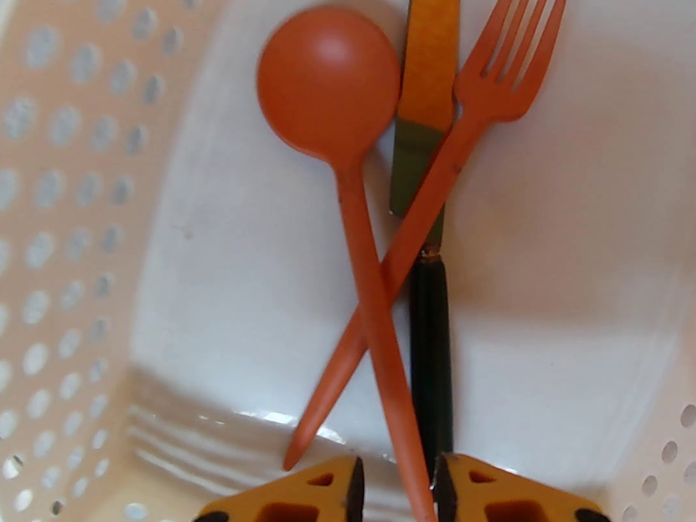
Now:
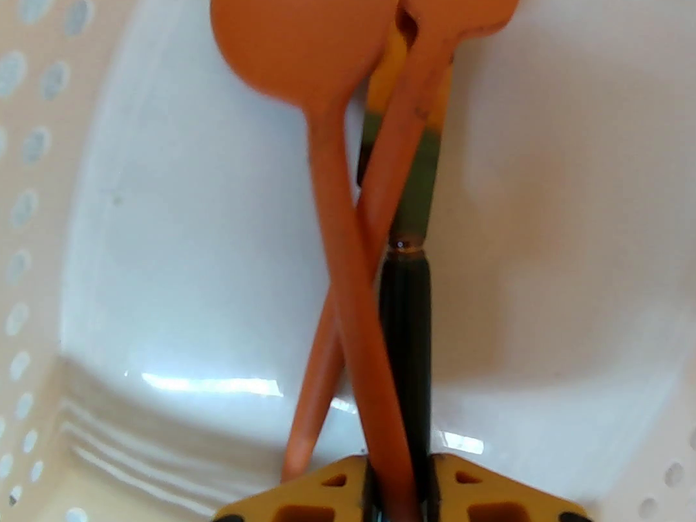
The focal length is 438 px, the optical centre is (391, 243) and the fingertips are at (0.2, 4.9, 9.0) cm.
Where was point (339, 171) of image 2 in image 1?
[362, 212]
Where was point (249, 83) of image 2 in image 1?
[289, 143]
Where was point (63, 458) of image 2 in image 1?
[126, 460]
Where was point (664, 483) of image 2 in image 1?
[661, 460]
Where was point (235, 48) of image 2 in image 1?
[276, 116]
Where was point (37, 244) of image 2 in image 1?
[119, 268]
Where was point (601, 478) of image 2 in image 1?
[605, 461]
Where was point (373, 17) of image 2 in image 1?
[385, 96]
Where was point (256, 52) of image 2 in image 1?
[295, 121]
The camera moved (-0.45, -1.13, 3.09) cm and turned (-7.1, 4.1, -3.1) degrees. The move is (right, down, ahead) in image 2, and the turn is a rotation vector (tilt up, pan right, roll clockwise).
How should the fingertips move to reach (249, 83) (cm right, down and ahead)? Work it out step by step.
In image 1: (289, 143)
Lens distortion: too large to triangulate
Depth by eye ≈ 7.4 cm
Right of the camera ≈ -2.7 cm
Down from the camera ≈ -3.0 cm
From the fingertips = (right, down, depth) - fingertips = (-2.7, -3.0, 7.4) - (0.2, 4.9, 9.0) = (-2.9, -7.9, -1.6) cm
Between the fingers? no
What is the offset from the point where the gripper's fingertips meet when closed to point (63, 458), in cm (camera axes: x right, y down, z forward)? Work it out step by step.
In image 1: (126, 460)
Lens distortion: too large to triangulate
Depth by eye ≈ 10.0 cm
Right of the camera ≈ -11.4 cm
Down from the camera ≈ 7.4 cm
From the fingertips = (right, down, depth) - fingertips = (-11.4, 7.4, 10.0) - (0.2, 4.9, 9.0) = (-11.6, 2.5, 1.0) cm
Between the fingers? no
